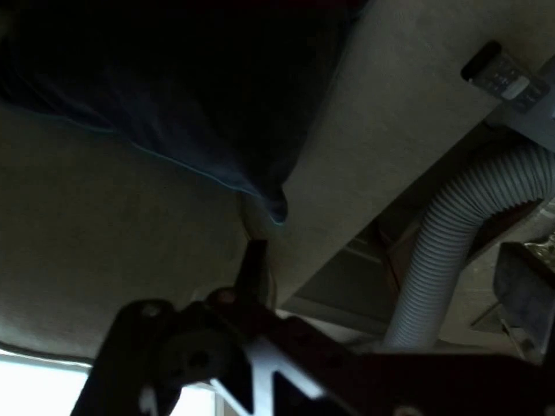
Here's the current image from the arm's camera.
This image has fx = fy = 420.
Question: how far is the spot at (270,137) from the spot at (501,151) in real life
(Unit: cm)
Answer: They're about 60.1 centimeters apart.

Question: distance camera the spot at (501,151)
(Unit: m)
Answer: Estimated at 0.883 meters.

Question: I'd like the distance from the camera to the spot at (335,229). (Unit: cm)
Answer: Somewhere near 74.0 centimeters.

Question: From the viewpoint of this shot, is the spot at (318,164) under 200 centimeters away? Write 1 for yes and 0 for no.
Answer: 1

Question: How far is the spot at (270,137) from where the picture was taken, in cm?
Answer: Depth: 53.3 centimeters.

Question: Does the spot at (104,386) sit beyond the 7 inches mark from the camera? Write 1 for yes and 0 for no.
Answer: 0

